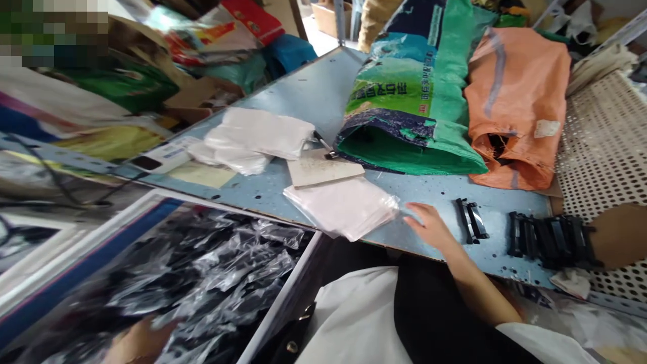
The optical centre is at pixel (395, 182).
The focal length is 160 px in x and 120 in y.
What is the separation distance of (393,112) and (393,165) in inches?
7.85

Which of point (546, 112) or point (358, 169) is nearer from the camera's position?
point (358, 169)

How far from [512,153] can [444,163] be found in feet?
0.883

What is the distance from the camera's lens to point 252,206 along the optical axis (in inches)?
16.05

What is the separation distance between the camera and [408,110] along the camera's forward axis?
0.560 m

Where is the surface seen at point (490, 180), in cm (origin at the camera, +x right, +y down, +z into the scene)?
(34.5, -1.2, 57.8)

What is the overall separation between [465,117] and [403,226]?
50.5 centimetres

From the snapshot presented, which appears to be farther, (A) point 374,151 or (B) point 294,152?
(A) point 374,151

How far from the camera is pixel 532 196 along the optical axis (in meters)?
0.588

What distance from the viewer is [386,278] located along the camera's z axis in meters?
0.395

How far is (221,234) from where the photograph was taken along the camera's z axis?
64.9cm

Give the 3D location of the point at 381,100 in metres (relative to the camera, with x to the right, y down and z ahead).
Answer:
(-0.052, -0.392, 0.579)

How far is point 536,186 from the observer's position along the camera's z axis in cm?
59.7

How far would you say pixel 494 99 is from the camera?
0.550m

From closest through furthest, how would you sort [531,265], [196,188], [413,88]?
[196,188] → [531,265] → [413,88]

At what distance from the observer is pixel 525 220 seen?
0.490m

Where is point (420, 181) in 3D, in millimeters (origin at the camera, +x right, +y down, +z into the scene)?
(84, -5, 526)

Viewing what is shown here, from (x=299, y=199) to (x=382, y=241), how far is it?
0.259 m

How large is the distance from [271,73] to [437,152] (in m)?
1.679

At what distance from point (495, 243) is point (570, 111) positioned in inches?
30.33

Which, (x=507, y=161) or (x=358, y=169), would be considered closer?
(x=358, y=169)

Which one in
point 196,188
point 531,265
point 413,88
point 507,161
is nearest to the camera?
point 196,188

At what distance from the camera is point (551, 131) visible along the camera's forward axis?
0.553 meters
